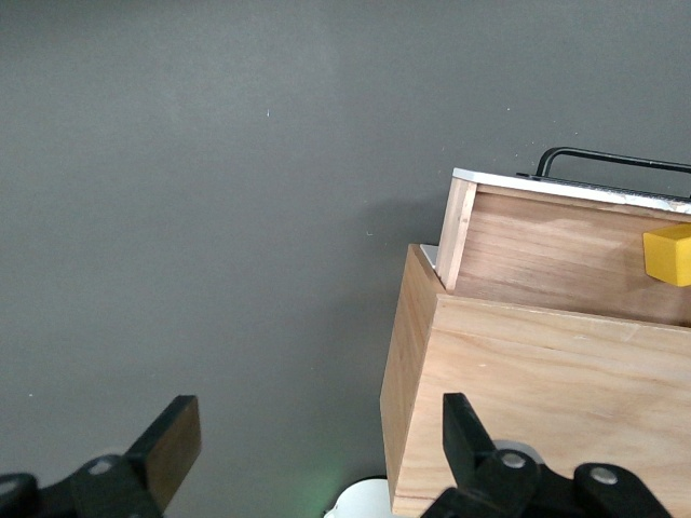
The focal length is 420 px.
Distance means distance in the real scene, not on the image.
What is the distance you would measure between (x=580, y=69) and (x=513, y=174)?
146 mm

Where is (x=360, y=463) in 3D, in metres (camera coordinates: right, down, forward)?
(0.018, 0.329, 0.686)

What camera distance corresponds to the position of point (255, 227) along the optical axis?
57.5 centimetres

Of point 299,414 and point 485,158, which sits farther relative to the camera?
point 299,414

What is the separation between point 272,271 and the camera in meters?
0.59

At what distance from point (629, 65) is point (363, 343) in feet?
1.65

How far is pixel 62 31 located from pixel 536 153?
0.61 m

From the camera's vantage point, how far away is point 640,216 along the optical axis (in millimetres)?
438

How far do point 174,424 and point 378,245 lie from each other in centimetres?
46.8

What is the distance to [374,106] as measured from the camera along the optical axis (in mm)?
530

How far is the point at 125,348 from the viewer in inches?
24.84

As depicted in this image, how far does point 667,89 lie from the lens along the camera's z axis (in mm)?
521

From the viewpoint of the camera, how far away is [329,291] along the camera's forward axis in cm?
60.2

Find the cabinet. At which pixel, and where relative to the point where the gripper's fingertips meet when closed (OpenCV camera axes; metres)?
(540,399), offset (0.199, 0.072, 0.246)

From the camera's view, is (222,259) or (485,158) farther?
(222,259)

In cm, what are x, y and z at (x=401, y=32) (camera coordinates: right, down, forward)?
(6.4, -28.1, 50.6)

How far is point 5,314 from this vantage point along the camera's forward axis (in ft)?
2.02

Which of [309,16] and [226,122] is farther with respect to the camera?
[226,122]
